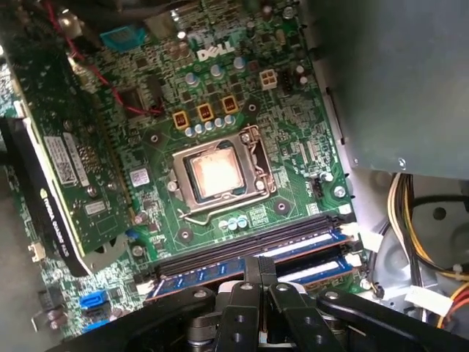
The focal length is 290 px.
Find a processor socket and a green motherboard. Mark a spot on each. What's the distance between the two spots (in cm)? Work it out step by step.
Processor socket: pixel (223, 174), depth ≈ 20.8 cm
Green motherboard: pixel (220, 155), depth ≈ 20.7 cm
Difference in the image plane ≈ 1.3 cm
Depth difference = 20.8 − 20.7 = 0.1 cm
Straight-line distance = √(difference in the image plane² + depth difference²) = √(1.3² + 0.1²) = 1.3 cm
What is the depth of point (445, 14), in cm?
9.1
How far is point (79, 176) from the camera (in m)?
0.163
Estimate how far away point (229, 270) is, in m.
0.191
